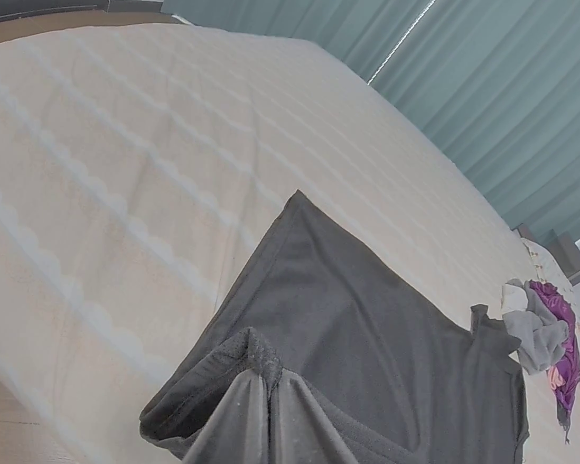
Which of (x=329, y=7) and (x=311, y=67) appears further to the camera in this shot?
(x=329, y=7)

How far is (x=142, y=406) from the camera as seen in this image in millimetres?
149

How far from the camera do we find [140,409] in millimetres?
148

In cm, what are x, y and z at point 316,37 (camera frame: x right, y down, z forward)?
(17.6, -116.9, 144.2)

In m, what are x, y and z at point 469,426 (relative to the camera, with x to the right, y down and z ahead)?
(0.250, 0.263, 0.287)

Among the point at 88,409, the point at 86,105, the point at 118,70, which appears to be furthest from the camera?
the point at 118,70

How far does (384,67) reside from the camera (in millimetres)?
1389

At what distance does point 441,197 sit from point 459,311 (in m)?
0.406

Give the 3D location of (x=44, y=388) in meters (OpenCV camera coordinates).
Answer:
(-0.159, 0.103, 0.122)

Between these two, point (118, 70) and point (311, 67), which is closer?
point (118, 70)

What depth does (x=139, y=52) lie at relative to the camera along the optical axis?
37.5 centimetres

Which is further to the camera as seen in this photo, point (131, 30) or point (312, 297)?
point (131, 30)

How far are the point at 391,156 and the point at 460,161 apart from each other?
1134mm

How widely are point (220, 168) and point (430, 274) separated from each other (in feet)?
1.242

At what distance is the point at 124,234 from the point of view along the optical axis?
20.8 cm

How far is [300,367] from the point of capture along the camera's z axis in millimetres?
220

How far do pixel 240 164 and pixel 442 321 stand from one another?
1.191 feet

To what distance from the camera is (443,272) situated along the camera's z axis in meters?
0.475

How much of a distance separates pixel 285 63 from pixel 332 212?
0.571 m

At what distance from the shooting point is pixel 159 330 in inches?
7.24

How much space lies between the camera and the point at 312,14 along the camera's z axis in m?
1.373

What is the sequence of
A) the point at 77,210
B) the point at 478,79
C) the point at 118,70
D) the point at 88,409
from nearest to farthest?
the point at 88,409
the point at 77,210
the point at 118,70
the point at 478,79

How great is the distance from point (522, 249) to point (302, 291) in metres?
1.484
